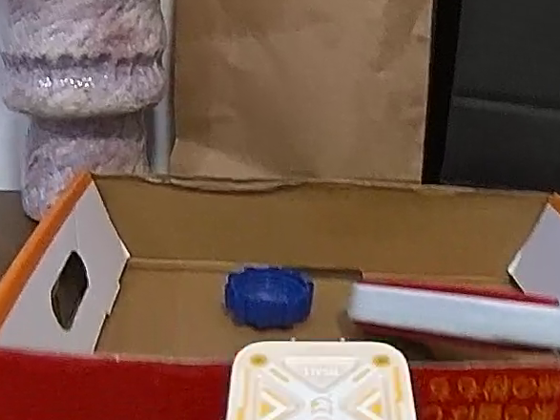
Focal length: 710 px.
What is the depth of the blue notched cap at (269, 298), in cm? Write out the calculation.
True span ~ 5.4 cm
Edge pixels: (223, 298), (313, 298)
Span in the image = 313 - 223 = 90 px
Distance from the camera = focal length * true span / span in the image = 710 * 5.4 / 90 = 42.6 cm
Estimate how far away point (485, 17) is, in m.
0.483
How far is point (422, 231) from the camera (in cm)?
49.5
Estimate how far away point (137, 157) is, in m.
0.560
